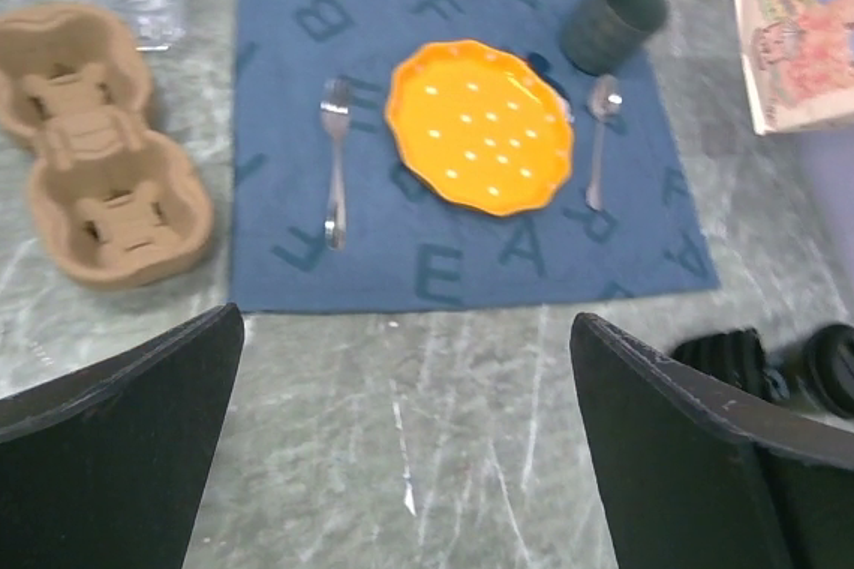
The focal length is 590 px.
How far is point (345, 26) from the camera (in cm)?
58.6
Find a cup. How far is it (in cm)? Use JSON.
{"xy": [621, 9], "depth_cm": 66.7}
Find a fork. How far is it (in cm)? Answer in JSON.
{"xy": [334, 107], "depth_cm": 54.7}
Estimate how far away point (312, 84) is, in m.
0.548
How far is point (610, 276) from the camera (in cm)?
58.8
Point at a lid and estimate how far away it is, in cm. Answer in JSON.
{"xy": [847, 366], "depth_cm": 51.1}
